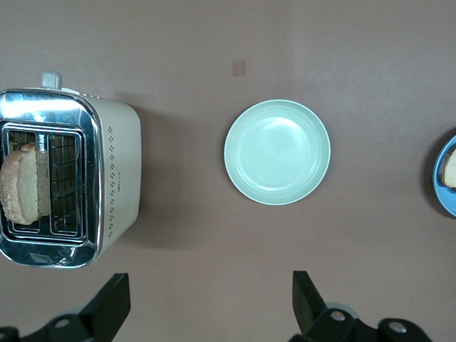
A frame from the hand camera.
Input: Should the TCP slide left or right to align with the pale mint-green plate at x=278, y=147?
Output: right
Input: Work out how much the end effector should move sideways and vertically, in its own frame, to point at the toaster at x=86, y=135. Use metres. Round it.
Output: 0.18 metres to the left, then 0.09 metres up
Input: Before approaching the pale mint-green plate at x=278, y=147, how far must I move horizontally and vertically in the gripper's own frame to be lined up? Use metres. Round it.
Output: 0.10 metres to the right, then 0.08 metres up
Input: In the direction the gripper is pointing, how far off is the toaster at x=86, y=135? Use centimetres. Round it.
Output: 20 centimetres
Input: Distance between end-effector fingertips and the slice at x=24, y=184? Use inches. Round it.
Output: 12 inches
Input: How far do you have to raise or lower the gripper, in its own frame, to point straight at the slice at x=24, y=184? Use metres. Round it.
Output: 0.03 metres up
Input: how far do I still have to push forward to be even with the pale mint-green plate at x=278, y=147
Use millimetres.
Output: 376 millimetres
